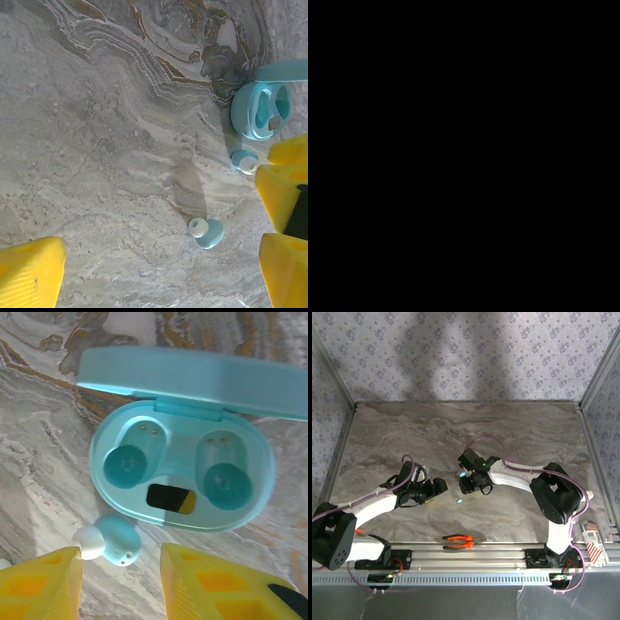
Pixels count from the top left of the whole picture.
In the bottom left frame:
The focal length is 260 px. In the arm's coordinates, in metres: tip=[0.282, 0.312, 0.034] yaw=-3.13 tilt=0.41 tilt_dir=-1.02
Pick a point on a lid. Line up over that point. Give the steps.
Lid: pixel (206, 381)
Spot straight below the gripper: (127, 543)
Offset right in the picture ≈ 0.025 m
Offset up in the picture ≈ 0.055 m
Picture right, in the arm's axes = (cos(yaw), sin(yaw)) = (cos(-3.13), sin(-3.13)) = (-1.000, -0.012)
Picture up, in the arm's axes = (-sin(yaw), cos(yaw)) = (0.012, -1.000)
Move = offset right · picture right + offset up · picture up = 0.025 · (-1.000, -0.012) + 0.055 · (0.012, -1.000) = (-0.024, -0.055) m
Goal = tip + move = (0.282, 0.312) + (-0.024, -0.055) = (0.258, 0.257) m
Length of the move = √((-0.024)² + (-0.055)²) = 0.060 m
Lined up to begin with (within 0.02 m)? 0.060 ≥ 0.02, so no
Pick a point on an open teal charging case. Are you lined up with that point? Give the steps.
Open teal charging case: pixel (182, 473)
Spot straight below the gripper: (127, 543)
Offset right in the picture ≈ 0.020 m
Offset up in the picture ≈ 0.031 m
Picture right, in the arm's axes = (cos(yaw), sin(yaw)) = (cos(-3.13), sin(-3.13)) = (-1.000, -0.012)
Picture up, in the arm's axes = (-sin(yaw), cos(yaw)) = (0.012, -1.000)
Move = offset right · picture right + offset up · picture up = 0.020 · (-1.000, -0.012) + 0.031 · (0.012, -1.000) = (-0.020, -0.031) m
Goal = tip + move = (0.282, 0.312) + (-0.020, -0.031) = (0.262, 0.281) m
Length of the move = √((-0.020)² + (-0.031)²) = 0.037 m
Lined up (within 0.02 m)? 0.037 ≥ 0.02, so no
